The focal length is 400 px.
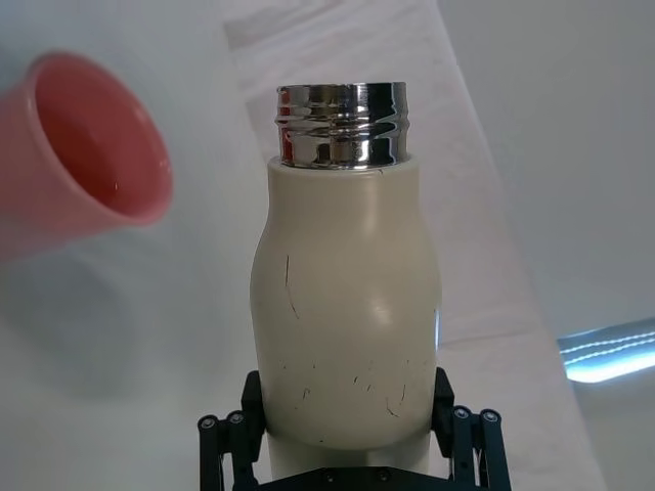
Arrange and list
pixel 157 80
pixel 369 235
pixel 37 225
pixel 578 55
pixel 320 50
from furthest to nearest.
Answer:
pixel 578 55 → pixel 320 50 → pixel 157 80 → pixel 37 225 → pixel 369 235

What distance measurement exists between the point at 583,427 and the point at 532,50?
1.952 ft

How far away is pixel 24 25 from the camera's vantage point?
23.9 cm

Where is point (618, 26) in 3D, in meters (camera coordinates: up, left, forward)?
(0.364, -0.463, 0.644)

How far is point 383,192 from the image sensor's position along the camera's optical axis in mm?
116

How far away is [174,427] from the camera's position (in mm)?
249

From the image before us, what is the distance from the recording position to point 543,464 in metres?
0.537

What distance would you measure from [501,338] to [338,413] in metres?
0.476

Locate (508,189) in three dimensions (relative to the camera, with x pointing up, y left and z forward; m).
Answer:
(0.113, -0.322, 0.730)

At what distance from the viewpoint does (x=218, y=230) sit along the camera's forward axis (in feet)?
1.266

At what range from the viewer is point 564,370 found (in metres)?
0.533

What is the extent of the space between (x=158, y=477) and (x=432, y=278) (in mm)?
199

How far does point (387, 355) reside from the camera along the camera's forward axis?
127 millimetres

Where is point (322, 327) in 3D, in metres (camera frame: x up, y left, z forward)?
(-0.023, 0.003, 0.123)

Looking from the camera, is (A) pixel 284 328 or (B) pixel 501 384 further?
(B) pixel 501 384

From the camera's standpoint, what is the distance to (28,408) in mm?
173

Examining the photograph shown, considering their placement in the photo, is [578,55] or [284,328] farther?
[578,55]

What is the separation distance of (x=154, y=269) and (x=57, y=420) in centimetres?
11.6

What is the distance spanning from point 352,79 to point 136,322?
0.482m

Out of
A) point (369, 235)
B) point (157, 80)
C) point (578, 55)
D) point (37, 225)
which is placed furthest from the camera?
point (578, 55)

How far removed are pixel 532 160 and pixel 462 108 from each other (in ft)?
0.768

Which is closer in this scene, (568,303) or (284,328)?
(284,328)

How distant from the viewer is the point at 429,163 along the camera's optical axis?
1.878 feet
